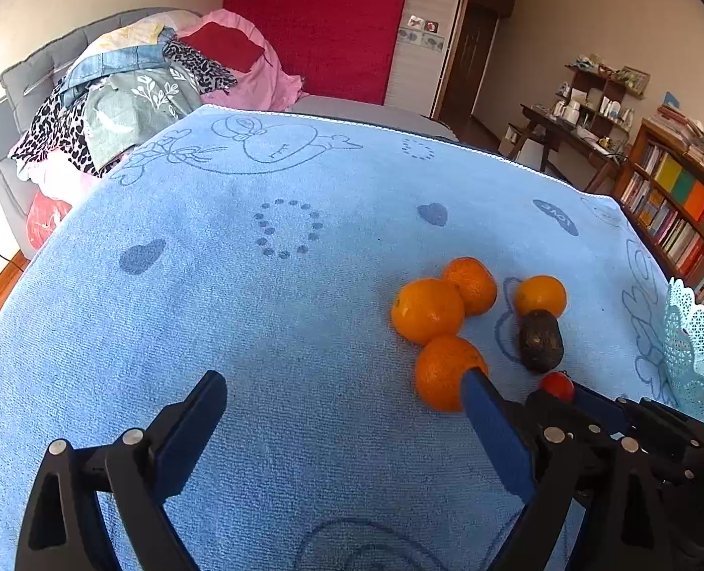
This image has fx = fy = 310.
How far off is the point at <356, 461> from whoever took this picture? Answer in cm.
12.1 centimetres

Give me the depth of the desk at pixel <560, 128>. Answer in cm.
152.9 centimetres

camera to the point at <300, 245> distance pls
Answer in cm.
20.3 centimetres

